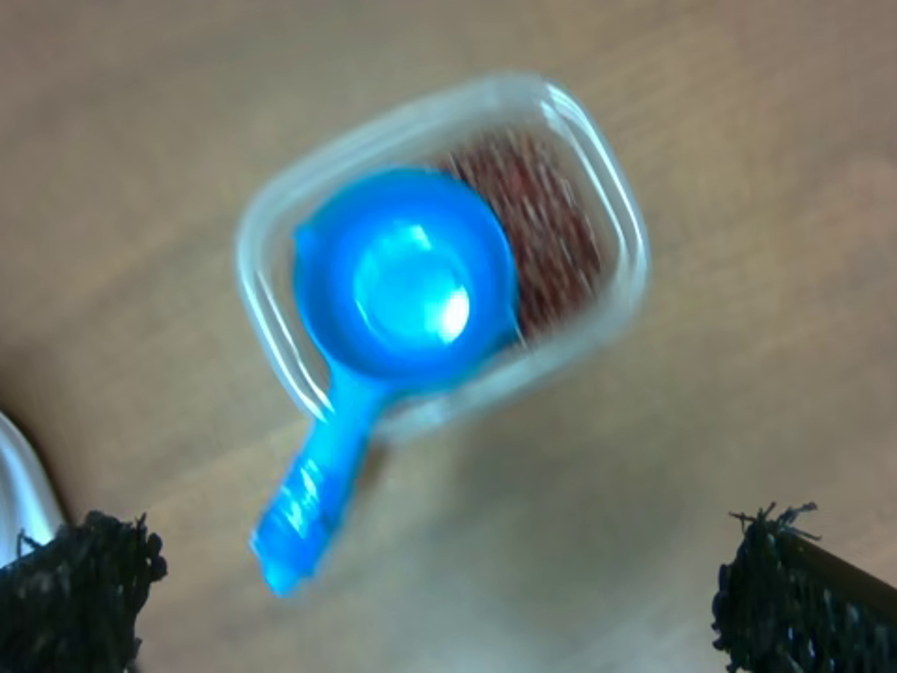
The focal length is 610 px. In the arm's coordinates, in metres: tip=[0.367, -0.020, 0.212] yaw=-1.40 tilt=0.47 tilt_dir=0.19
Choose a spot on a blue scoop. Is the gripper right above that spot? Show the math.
Blue scoop: at (406, 270)
Spot straight below the gripper: (451, 416)
Offset right in the picture ≈ -0.021 m
Offset up in the picture ≈ 0.071 m
Picture right, in the arm's axes = (cos(yaw), sin(yaw)) = (cos(-1.40), sin(-1.40)) = (0.170, -0.985)
Picture up, in the arm's axes = (-sin(yaw), cos(yaw)) = (0.985, 0.170)
Move = offset right · picture right + offset up · picture up = -0.021 · (0.170, -0.985) + 0.071 · (0.985, 0.170) = (0.066, 0.033) m
Goal = tip + move = (0.367, -0.020) + (0.066, 0.033) = (0.433, 0.013) m
Distance to move = √(0.066² + 0.033²) = 0.074 m
Lined up (within 0.02 m)? 0.074 ≥ 0.02, so no
